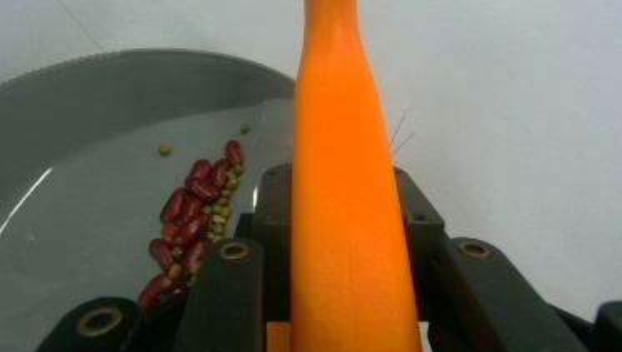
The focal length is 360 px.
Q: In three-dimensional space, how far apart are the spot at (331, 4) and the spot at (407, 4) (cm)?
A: 14.3 centimeters
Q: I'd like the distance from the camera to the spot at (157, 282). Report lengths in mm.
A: 133 millimeters
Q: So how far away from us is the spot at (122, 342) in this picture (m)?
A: 0.053 meters
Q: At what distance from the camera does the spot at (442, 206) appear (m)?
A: 0.149 meters
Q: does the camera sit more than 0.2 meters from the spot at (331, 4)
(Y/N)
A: N
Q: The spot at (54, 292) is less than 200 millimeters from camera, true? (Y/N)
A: Y
